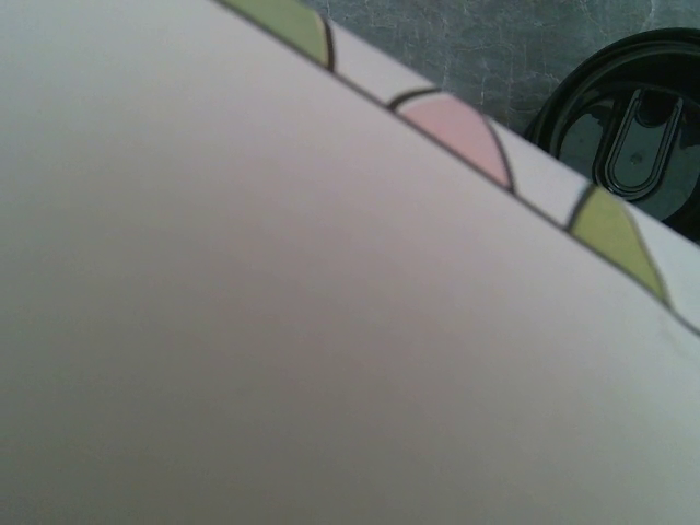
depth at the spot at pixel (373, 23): 22.0 centimetres
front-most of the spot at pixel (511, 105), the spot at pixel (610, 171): the spot at pixel (610, 171)
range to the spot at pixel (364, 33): 22.1 centimetres
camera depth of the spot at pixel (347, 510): 2.8 centimetres
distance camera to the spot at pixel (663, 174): 17.8 centimetres
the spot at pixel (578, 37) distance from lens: 22.3 centimetres
